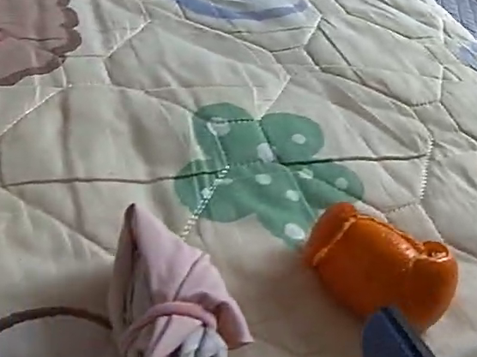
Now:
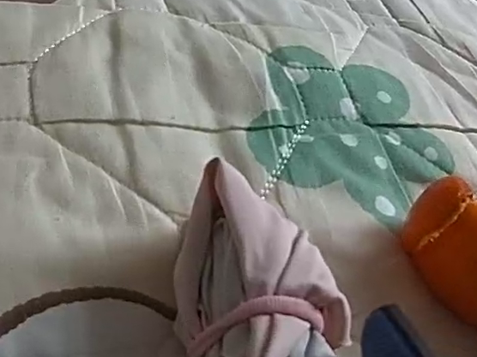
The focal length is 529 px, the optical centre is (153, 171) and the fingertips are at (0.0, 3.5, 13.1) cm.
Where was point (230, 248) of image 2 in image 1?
[143, 271]
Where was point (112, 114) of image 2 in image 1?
[63, 174]
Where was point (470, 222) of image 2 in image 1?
[359, 237]
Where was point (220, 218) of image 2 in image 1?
[136, 250]
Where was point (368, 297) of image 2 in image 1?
[274, 306]
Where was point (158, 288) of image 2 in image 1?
[98, 305]
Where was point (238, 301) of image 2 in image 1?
[147, 308]
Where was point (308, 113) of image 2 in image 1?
[228, 160]
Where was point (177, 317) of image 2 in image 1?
[112, 326]
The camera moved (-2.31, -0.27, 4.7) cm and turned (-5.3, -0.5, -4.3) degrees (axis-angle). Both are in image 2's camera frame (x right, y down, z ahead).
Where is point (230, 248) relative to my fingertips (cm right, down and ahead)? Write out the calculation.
Match in image 1: (143, 271)
Lens distortion: small
With the camera's turn undone = (143, 271) rotated by (5.3, 0.5, 4.3) degrees = (142, 220)
Parallax in x = 142 - 230 = -88 px
Pixels from centre = 142 - 153 = -11 px
Depth = (focal length · move right - pixels from centre · move ahead) / parallax = (529 · (-2.31) - (-11) · 4.7) / (-88) = (-1221.99 - (-51.7)) / (-88) = -1170.29 / (-88) = 13.3 cm
Right of the camera = (x - centre x) · depth / focal length = (230 - 153) · 13.3 / 529 = 1.9 cm
Down from the camera = (y - centre y) · depth / focal length = (248 - 171) · 13.3 / 529 = 1.9 cm
From the fingertips = (right, down, depth) - fingertips = (1.9, 1.9, 13.3) - (0.0, 3.5, 13.1) = (1.9, -1.6, 0.2) cm
Is that point where the fingertips would close? maybe
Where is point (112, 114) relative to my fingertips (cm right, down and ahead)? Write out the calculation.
Match in image 1: (63, 174)
Lens distortion: small
With the camera's turn undone = (63, 174) rotated by (5.3, 0.5, 4.3) degrees = (69, 118)
Parallax in x = 69 - 112 = -43 px
Pixels from centre = 69 - 153 = -84 px
Depth = (focal length · move right - pixels from centre · move ahead) / parallax = (529 · (-2.31) - (-84) · 4.7) / (-43) = (-1221.99 - (-394.8)) / (-43) = -827.19 / (-43) = 19.2 cm
Right of the camera = (x - centre x) · depth / focal length = (112 - 153) · 19.2 / 529 = -1.5 cm
Down from the camera = (y - centre y) · depth / focal length = (114 - 171) · 19.2 / 529 = -2.1 cm
From the fingertips = (right, down, depth) - fingertips = (-1.5, -2.1, 19.2) - (0.0, 3.5, 13.1) = (-1.5, -5.6, 6.1) cm
Is that point where the fingertips would close? no
